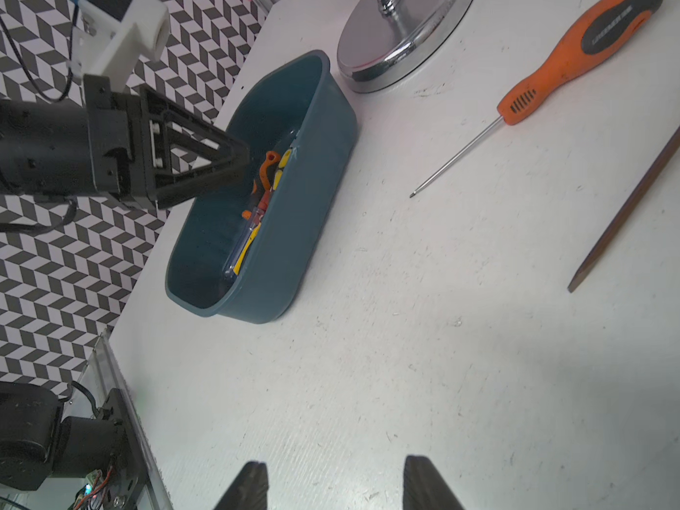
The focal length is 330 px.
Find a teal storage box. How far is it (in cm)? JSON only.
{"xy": [294, 110], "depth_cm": 36.5}
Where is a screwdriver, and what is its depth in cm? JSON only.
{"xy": [608, 24], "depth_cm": 16.8}
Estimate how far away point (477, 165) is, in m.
0.214
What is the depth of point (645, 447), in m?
0.124
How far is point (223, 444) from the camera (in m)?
0.280
